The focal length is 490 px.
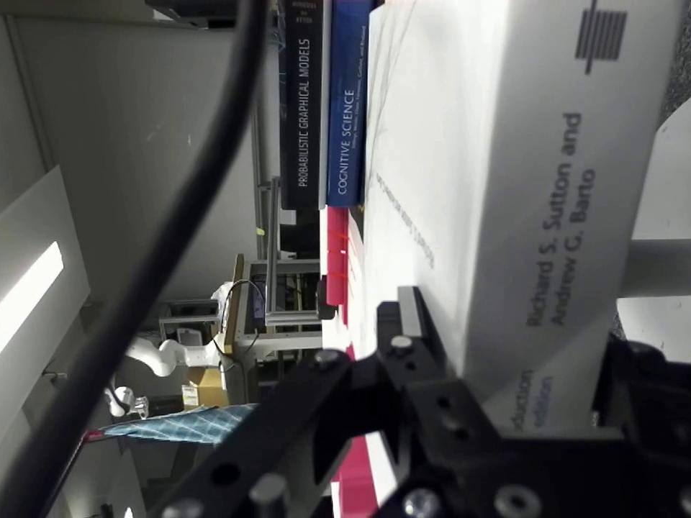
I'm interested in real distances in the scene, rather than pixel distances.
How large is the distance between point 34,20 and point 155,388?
3.011 meters

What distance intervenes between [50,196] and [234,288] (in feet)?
5.679

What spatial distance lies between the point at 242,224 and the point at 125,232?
3.457ft

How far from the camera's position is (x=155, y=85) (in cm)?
424.1

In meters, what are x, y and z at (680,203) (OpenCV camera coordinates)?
(0.683, -0.112, 0.956)

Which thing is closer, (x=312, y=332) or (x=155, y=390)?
(x=312, y=332)

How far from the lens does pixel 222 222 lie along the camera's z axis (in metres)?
4.829

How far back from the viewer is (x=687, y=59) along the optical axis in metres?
0.962

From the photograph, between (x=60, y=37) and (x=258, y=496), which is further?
(x=60, y=37)

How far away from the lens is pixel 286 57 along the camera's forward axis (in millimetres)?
460

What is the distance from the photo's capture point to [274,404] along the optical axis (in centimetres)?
10.5

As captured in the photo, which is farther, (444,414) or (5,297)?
(5,297)

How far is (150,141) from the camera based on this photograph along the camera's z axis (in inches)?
174.18

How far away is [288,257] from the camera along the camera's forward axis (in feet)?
14.507

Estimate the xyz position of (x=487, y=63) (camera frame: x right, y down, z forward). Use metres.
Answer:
(0.030, -0.041, 0.101)

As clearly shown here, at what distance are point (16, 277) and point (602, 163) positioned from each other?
3719 millimetres

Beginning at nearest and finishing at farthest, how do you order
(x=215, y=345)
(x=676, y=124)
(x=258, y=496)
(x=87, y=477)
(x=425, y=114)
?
(x=258, y=496), (x=425, y=114), (x=676, y=124), (x=215, y=345), (x=87, y=477)

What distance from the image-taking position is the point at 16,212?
10.610ft

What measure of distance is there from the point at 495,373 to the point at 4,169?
4558mm

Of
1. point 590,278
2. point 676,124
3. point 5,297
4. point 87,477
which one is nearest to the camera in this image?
point 590,278

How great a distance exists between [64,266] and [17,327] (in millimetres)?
803

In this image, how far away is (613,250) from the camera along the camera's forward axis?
4.31 inches

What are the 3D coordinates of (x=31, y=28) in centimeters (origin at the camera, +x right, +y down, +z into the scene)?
(-241.3, -178.4, 399.7)
